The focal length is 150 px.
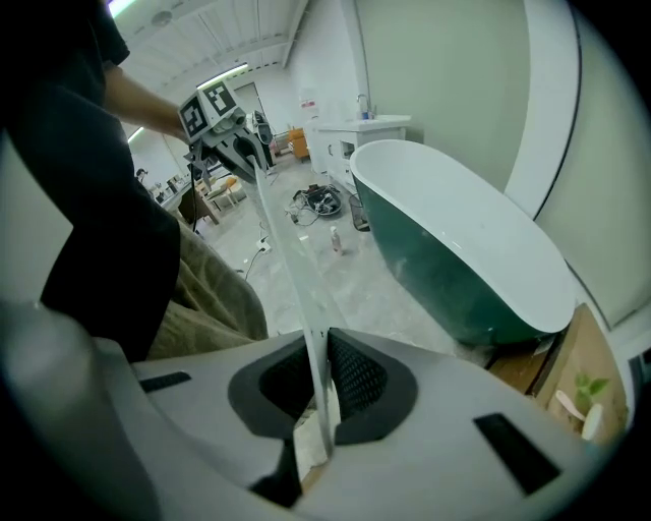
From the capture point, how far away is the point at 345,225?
1.442m

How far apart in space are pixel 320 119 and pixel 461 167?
2.097 metres

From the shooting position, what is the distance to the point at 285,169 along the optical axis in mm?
3053

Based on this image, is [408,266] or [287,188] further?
[287,188]

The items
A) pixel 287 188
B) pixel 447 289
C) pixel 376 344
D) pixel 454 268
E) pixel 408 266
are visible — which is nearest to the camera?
pixel 376 344

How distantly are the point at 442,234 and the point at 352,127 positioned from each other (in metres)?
1.028

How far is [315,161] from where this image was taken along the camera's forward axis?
2361 millimetres

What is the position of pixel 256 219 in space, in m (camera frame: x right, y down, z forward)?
(-0.919, -0.443, 1.880)

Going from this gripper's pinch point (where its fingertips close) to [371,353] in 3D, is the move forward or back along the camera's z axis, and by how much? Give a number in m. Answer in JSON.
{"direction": "back", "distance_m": 0.035}

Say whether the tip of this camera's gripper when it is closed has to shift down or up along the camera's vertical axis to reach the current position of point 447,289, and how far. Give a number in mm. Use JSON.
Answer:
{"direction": "down", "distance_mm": 94}

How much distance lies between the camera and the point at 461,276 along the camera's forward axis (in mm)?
421

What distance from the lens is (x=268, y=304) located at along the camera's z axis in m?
1.048

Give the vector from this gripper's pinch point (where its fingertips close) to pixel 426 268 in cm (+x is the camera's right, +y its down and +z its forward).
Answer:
(42.9, 1.0, 48.5)

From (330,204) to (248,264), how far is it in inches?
39.77

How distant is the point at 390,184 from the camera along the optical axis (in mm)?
876

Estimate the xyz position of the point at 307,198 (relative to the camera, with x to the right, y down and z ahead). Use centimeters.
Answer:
(-22.2, -60.9, 166.5)

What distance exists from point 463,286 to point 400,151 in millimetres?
927

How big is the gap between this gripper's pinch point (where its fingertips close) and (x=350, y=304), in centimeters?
88.4

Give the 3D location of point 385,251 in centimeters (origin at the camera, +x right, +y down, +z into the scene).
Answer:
(34.7, -0.9, 89.9)

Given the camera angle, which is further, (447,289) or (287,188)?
(287,188)

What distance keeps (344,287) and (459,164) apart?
113.1 centimetres

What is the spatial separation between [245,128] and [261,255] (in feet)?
4.205

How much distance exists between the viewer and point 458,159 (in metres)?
0.829

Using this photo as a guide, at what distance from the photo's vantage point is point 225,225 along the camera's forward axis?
199.2 cm

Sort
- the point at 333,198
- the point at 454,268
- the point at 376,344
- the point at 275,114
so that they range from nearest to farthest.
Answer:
the point at 376,344 < the point at 454,268 < the point at 333,198 < the point at 275,114

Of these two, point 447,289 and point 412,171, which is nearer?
point 447,289

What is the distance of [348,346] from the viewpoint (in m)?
0.086
